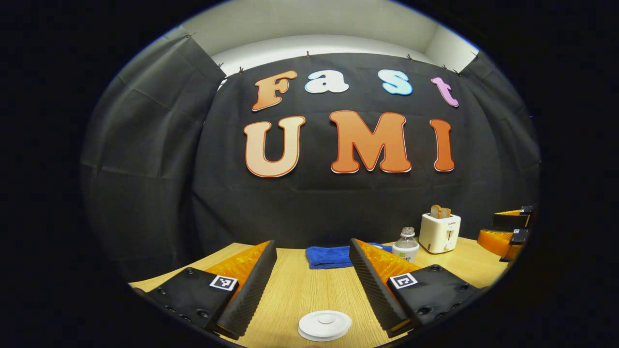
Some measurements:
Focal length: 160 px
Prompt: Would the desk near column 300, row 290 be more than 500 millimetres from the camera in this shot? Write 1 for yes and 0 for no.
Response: 0

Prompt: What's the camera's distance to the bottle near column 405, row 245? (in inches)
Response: ~14.6 inches.

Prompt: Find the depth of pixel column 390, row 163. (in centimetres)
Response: ~60.3 centimetres.

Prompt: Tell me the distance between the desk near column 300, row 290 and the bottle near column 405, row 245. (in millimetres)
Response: ~351 millimetres.

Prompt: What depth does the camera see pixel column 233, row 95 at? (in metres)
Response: ~0.731 metres.

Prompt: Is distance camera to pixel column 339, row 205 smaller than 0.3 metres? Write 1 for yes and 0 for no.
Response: 0

